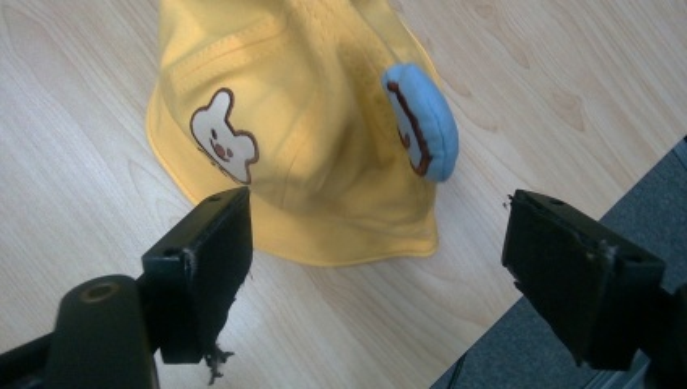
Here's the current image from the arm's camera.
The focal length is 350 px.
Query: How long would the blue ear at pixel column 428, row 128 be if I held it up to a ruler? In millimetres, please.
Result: 41 mm
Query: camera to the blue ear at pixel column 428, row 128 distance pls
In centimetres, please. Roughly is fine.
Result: 11 cm
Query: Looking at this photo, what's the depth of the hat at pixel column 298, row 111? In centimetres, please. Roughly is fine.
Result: 15 cm
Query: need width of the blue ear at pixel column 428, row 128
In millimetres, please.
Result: 19 mm
